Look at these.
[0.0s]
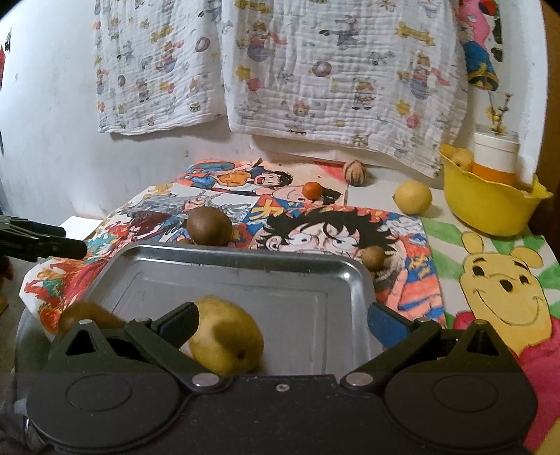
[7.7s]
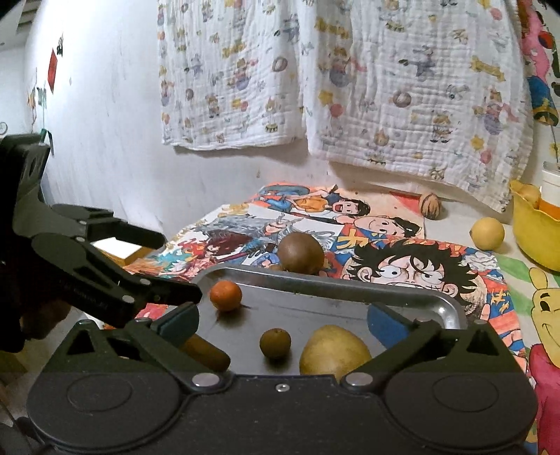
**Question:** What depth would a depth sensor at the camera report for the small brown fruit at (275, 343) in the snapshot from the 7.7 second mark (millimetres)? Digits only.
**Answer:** 212

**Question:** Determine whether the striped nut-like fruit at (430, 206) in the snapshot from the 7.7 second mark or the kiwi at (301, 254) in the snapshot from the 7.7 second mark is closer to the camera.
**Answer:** kiwi

